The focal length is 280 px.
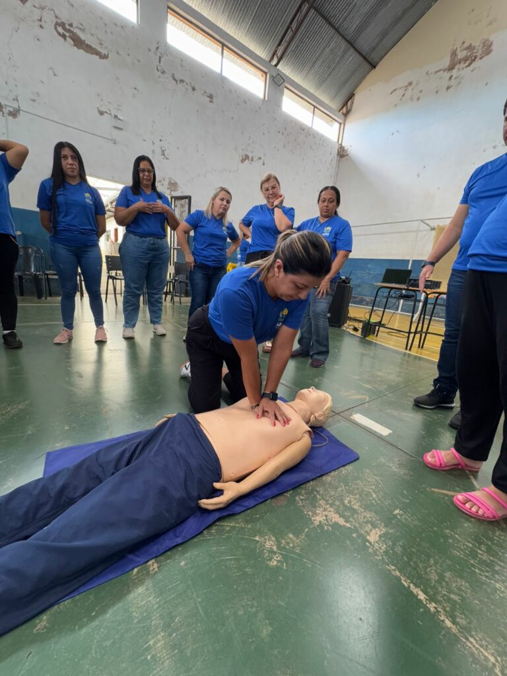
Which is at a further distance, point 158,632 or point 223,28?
point 223,28

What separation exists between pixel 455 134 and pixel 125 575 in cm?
902

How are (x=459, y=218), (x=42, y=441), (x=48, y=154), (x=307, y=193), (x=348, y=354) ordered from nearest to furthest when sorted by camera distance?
(x=42, y=441) < (x=459, y=218) < (x=348, y=354) < (x=48, y=154) < (x=307, y=193)

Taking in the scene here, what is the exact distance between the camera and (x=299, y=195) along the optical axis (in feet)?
26.8

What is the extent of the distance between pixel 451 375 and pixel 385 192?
7.53 m

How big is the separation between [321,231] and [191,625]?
2604mm

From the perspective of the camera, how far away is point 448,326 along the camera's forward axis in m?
1.74

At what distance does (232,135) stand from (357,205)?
4119 mm

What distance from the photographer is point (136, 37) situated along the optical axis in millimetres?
4945

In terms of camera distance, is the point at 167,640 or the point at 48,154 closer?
the point at 167,640

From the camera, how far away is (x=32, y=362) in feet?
6.75

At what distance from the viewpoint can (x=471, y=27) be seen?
6.06 m

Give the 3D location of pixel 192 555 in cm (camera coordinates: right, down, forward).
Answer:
(-18, 63, 81)

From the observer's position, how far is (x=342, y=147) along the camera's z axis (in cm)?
870

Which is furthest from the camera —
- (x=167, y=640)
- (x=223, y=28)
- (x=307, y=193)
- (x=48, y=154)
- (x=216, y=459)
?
(x=307, y=193)

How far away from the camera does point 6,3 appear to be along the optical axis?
3.89m

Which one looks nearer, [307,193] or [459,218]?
[459,218]

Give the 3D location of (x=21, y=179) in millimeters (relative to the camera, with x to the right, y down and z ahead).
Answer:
(-3562, -2437, 4320)

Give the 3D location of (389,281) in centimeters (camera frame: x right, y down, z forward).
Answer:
(236, -98, 490)

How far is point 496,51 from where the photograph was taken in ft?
18.8

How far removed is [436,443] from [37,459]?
6.26 ft

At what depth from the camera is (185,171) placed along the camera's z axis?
5.90m

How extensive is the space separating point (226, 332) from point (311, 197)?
8.62 m
